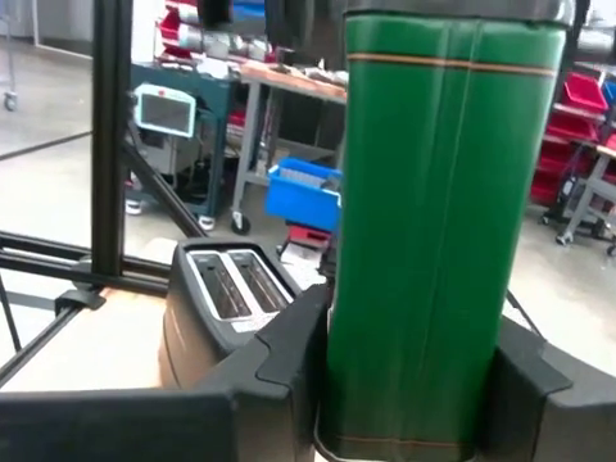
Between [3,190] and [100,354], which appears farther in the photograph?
[3,190]

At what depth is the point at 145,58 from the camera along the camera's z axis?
8.000 feet

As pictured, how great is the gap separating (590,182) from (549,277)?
4.086ft

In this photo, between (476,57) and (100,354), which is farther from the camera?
(100,354)

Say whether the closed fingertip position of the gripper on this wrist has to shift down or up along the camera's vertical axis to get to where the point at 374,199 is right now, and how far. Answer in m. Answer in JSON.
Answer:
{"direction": "up", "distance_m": 0.024}

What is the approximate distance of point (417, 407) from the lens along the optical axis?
0.074 metres

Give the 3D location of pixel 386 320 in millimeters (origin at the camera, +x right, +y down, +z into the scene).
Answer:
(14, 15, 71)

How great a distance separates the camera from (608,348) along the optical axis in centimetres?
223.4

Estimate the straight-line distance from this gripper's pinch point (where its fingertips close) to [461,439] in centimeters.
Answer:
3.9

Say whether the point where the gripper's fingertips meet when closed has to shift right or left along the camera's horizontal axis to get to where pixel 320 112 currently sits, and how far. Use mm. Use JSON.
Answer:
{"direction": "right", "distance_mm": 94}

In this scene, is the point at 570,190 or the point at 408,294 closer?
the point at 408,294

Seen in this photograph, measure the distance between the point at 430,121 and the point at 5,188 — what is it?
123.34 inches

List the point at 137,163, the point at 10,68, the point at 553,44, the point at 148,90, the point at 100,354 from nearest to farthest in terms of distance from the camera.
the point at 553,44
the point at 100,354
the point at 137,163
the point at 148,90
the point at 10,68

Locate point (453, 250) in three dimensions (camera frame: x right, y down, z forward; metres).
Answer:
(0.024, 0.003, 0.066)

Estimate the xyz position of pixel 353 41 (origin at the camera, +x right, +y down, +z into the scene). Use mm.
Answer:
(7, -28, 62)

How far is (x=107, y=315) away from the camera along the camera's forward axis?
0.611 m

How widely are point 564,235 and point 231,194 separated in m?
3.137

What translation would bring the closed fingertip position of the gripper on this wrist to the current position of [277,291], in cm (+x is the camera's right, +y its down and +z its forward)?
(-5.3, 4.8, 35.3)

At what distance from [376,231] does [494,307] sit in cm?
2.4

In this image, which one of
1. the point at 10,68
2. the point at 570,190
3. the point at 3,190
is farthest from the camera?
the point at 10,68

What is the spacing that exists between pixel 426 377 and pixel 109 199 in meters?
0.614

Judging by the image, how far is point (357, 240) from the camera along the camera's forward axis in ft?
0.228

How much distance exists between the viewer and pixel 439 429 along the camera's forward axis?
74mm

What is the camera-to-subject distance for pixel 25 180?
276.2cm

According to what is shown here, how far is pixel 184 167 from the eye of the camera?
104.20 inches

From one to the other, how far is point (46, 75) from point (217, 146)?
4270mm

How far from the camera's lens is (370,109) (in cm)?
6.3
